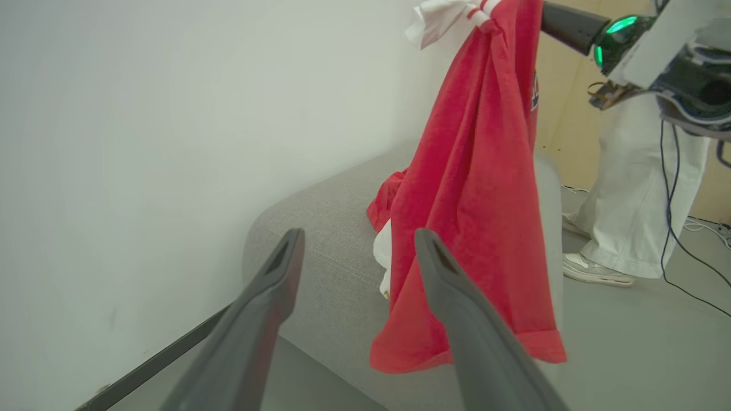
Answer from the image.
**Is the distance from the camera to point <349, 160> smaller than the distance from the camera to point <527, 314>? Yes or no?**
no

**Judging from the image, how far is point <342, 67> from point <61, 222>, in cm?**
66.4

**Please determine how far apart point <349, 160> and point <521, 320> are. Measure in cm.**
78.8

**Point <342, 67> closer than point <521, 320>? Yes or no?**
no

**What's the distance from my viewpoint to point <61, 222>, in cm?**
37.7

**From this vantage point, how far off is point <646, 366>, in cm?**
65.0

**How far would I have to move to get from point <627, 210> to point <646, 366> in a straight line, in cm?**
39.6

